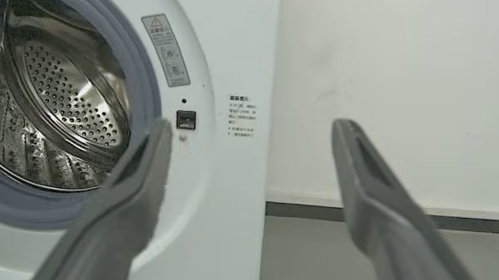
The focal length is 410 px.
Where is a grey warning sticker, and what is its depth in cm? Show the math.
Pixel: (167, 50)
Endpoints: (153, 15), (182, 85)
Size in pixels = √((182 - 153)² + (85 - 15)²) = 76 px
Real size ≈ 8.2 cm
Distance from the camera = focal length × real size / size in pixels = 410 × 8.2 / 76 = 44.2 cm
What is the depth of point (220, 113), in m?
0.452
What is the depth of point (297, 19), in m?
0.996
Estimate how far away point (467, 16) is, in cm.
94.9
